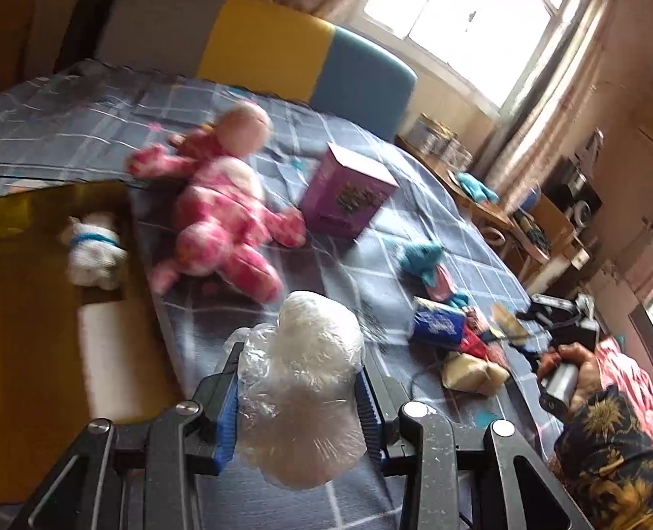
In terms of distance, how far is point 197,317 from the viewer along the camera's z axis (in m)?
0.26

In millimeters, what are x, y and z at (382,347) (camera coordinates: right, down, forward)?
(66, 95, 337)

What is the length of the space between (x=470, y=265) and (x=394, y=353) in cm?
42.5

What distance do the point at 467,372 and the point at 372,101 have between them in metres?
0.96

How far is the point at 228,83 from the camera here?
78.7cm

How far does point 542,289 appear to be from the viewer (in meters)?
2.07

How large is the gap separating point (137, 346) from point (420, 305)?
1.085 feet

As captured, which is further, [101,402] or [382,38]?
[382,38]

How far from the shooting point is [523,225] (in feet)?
5.31

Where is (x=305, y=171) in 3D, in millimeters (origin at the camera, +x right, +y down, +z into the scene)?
(-43, -199, 622)

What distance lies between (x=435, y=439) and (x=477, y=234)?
93.3 cm

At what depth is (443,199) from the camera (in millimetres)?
884

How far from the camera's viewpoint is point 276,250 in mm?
376

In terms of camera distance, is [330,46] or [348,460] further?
[330,46]

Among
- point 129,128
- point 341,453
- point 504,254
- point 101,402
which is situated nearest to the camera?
point 341,453

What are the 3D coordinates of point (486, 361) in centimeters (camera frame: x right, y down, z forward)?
(22.5, 13.1, 36.3)

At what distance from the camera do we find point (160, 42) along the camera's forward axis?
63.4 centimetres

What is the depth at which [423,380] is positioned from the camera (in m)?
0.33

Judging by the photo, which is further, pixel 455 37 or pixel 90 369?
pixel 455 37

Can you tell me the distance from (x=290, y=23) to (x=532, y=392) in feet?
3.81

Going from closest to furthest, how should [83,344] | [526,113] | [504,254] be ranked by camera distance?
1. [83,344]
2. [526,113]
3. [504,254]

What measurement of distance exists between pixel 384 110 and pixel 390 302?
0.87 m

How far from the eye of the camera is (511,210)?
162.5cm
